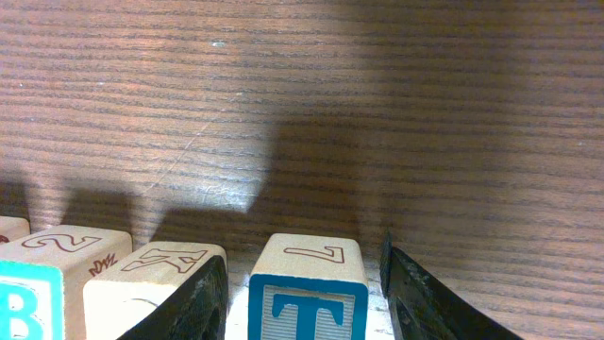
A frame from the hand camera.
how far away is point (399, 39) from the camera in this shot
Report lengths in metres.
0.093 metres
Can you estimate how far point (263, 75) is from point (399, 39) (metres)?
0.043 metres
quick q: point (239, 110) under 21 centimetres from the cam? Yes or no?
Yes
